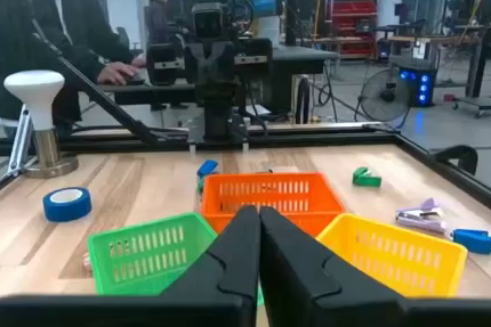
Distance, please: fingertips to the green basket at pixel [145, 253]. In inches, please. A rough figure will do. 11 inches
